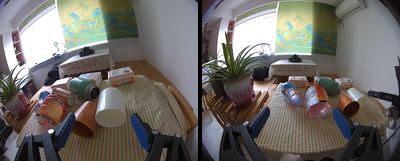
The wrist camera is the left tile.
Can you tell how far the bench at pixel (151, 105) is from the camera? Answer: about 22.5 centimeters
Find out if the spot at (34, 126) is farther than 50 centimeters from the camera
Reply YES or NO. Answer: NO
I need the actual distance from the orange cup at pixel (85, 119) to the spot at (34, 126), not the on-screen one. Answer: about 26.7 centimeters
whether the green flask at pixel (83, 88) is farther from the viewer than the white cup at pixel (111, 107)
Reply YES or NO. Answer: YES
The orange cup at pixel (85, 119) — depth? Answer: about 17.3 centimeters
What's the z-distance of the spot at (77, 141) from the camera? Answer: about 18.1 centimeters
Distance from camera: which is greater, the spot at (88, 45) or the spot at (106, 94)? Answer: the spot at (88, 45)
